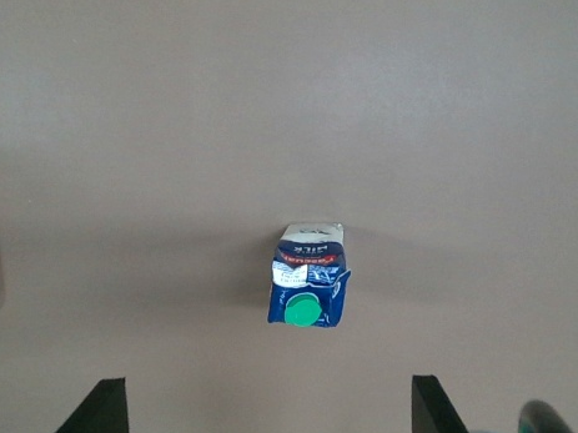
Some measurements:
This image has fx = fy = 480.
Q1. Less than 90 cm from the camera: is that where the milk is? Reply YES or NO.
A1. YES

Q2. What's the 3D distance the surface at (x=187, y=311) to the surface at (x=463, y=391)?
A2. 39.7 cm

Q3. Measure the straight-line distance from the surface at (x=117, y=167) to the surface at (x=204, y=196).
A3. 12.2 cm

